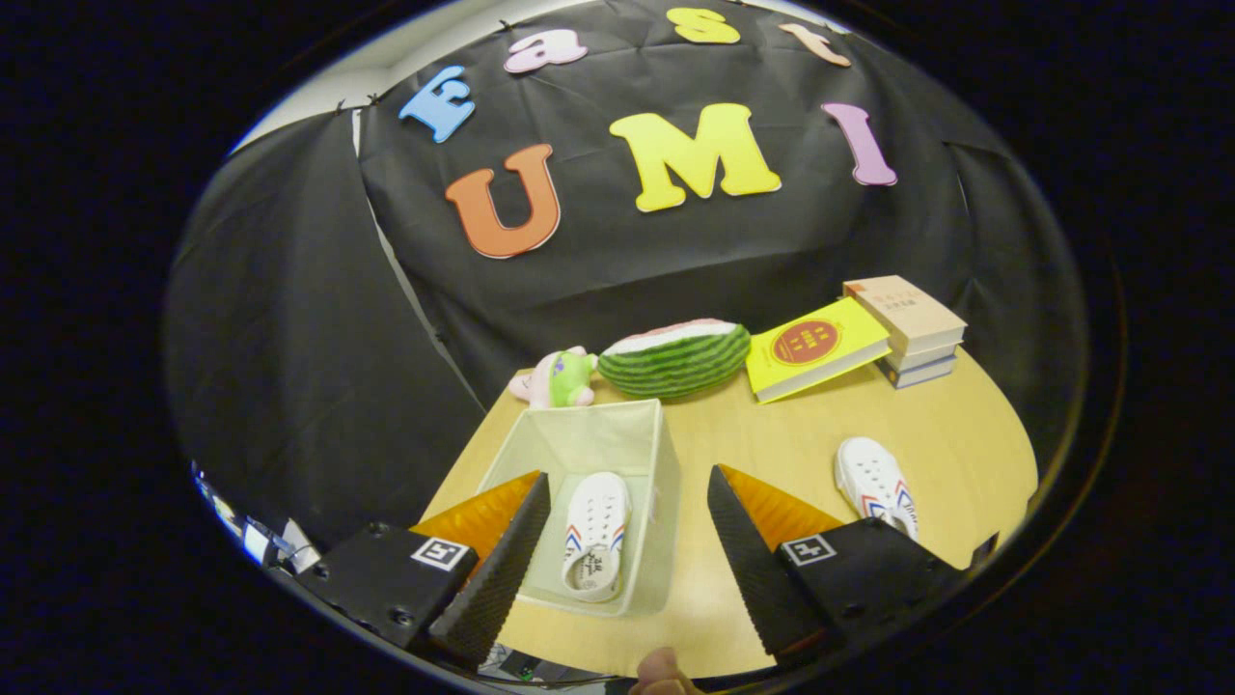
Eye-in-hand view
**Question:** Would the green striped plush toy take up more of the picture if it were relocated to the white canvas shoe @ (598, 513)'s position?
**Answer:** yes

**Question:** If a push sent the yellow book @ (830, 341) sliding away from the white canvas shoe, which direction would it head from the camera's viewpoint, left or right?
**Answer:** right

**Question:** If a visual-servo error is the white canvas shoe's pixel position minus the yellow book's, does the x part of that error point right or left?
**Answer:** left

